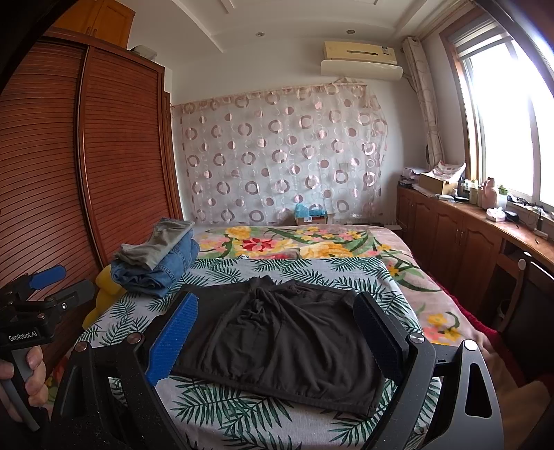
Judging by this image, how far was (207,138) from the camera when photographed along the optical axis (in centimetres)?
208.5

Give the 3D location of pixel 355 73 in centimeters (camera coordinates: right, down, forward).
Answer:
(84.3, -170.0, 160.7)

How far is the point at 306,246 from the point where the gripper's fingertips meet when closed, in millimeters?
984

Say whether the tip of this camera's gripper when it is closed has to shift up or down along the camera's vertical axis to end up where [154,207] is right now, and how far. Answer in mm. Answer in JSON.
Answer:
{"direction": "up", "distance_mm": 252}

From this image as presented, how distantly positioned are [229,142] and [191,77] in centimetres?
103.7

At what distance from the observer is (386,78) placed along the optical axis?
61.54 inches

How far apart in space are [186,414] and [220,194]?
2.24 meters

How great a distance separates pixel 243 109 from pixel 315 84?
2.559 ft

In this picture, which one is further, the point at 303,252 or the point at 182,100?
the point at 182,100

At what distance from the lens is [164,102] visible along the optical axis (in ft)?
4.22

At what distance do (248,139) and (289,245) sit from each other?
142.6cm

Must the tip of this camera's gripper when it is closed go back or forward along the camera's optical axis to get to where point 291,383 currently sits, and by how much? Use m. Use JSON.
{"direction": "forward", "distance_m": 0.069}

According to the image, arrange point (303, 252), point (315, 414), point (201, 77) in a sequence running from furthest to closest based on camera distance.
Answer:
point (201, 77)
point (303, 252)
point (315, 414)

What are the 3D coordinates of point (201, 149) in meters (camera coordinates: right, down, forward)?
(-0.768, -1.003, 2.131)

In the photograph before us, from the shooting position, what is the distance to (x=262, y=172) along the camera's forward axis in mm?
2105

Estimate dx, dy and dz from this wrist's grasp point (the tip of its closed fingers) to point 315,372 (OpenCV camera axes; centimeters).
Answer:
(4.8, 11.1, 7.9)

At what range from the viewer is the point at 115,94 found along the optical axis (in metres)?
0.75

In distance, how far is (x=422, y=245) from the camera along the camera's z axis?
1.54 metres

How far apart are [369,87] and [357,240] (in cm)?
171.4

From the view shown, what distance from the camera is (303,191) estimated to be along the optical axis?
2.09 m

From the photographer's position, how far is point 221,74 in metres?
1.84

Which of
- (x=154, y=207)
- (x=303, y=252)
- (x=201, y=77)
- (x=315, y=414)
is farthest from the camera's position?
(x=201, y=77)

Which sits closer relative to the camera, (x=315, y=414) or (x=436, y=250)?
(x=315, y=414)

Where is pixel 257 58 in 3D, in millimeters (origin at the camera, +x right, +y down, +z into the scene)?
(-157, -1967, 1732)

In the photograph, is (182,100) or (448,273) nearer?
(448,273)

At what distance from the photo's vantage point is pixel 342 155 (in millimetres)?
1917

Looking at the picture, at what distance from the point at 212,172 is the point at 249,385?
226.5cm
